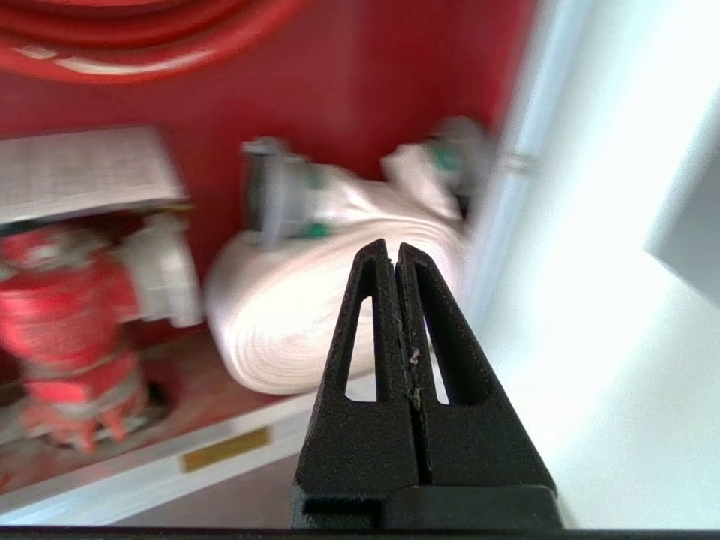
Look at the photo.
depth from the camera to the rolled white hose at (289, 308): 48.4 cm
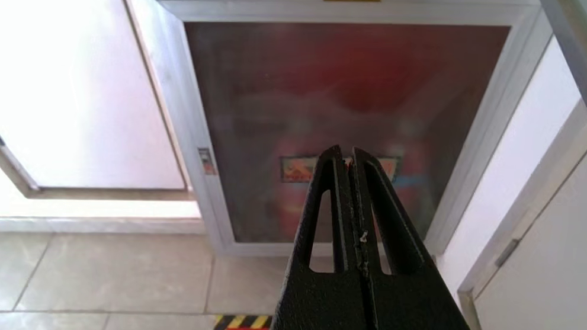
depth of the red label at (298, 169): 89.6 cm
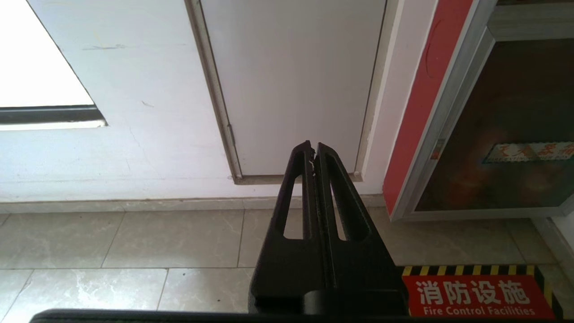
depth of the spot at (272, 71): 91.4 cm
